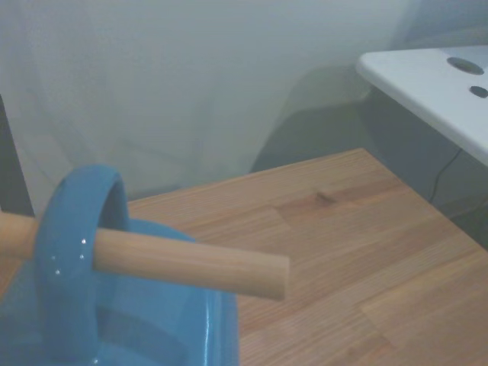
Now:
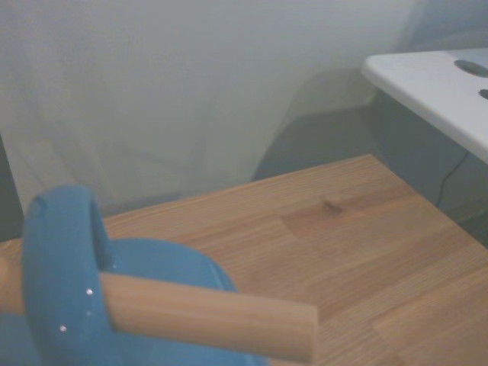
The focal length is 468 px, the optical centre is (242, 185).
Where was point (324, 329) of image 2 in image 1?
[314, 310]
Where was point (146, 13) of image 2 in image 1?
[146, 10]
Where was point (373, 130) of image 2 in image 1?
[368, 126]
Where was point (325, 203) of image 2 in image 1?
[318, 195]
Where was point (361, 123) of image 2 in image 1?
[356, 119]
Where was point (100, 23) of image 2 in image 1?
[102, 20]
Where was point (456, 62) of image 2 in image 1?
[448, 60]
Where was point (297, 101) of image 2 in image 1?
[294, 97]
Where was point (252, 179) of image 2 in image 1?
[248, 172]
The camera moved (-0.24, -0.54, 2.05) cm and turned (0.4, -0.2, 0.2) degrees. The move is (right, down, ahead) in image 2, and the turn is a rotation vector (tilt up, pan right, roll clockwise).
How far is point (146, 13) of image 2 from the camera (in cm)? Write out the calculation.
Same point in image 1: (146, 10)
Lens distortion: small
With the camera's turn undone = (146, 10) rotated by (-0.4, 0.2, -0.2) degrees = (147, 14)
Disparity in x = 147 − 146 = 1 px, too small to triangulate
Depth ≈ 59.0 cm
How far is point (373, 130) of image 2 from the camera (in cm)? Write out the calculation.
Same point in image 1: (368, 126)
Lens distortion: small
With the camera's turn undone = (368, 126) rotated by (-0.4, 0.2, -0.2) degrees = (369, 129)
Disparity in x = 369 − 373 = -4 px, too small to triangulate
Depth ≈ 103.1 cm
